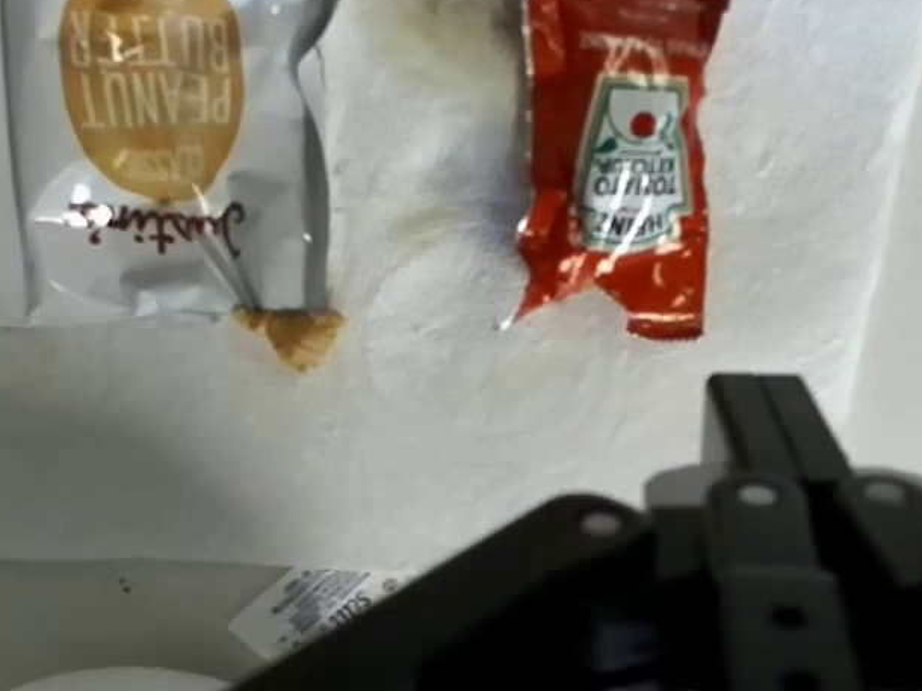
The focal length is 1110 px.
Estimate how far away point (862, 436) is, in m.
0.246
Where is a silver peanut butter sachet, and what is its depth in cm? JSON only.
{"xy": [148, 83], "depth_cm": 19.8}
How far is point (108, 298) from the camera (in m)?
0.214
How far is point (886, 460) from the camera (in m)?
0.249
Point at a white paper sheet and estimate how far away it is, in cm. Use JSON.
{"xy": [452, 446], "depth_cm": 23.7}
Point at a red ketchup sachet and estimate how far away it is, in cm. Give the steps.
Position in the image: (617, 153)
Edges: (527, 149), (705, 163)
Size in the image = √((705 − 527)² + (163 − 149)²) = 179 px
Physical size ≈ 3.4 cm
Depth = focal length × physical size / size in the image = 1110 × 3.4 / 179 = 21.1 cm
